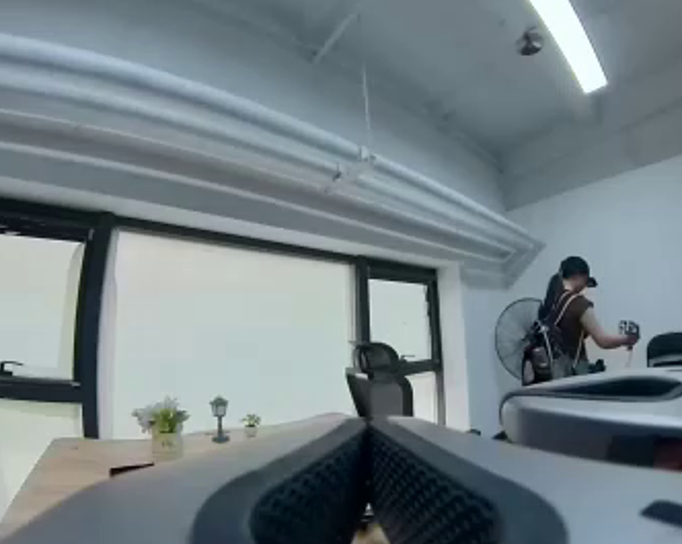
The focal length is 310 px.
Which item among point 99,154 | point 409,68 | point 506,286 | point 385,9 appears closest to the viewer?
point 99,154

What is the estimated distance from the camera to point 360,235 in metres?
1.989

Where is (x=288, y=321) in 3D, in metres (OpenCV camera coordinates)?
(-0.333, 0.314, 1.937)

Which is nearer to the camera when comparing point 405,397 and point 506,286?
point 405,397

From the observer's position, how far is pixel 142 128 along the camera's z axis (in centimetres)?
105.0

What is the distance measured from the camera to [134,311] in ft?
4.779

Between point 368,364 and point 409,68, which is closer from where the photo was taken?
point 368,364

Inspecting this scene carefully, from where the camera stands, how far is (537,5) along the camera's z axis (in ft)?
3.671

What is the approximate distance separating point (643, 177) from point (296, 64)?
10.000 ft

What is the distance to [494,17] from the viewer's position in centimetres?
163.3

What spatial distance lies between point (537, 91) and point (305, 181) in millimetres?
2374

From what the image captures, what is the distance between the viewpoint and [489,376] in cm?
257.5

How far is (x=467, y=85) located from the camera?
7.492ft

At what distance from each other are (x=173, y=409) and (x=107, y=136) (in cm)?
119.1

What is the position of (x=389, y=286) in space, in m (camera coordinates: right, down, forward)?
(0.386, 0.117, 2.445)

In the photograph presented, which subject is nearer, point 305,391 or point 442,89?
point 305,391

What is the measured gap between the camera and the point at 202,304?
1665mm

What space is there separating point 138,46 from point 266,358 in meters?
1.862

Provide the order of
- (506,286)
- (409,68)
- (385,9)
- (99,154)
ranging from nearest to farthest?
1. (99,154)
2. (385,9)
3. (409,68)
4. (506,286)

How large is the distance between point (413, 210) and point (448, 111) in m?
1.409

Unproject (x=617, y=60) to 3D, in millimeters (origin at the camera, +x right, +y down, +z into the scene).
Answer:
(2408, -1866, 1770)

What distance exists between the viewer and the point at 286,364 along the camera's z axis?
73.63 inches

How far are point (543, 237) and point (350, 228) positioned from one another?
7.021ft
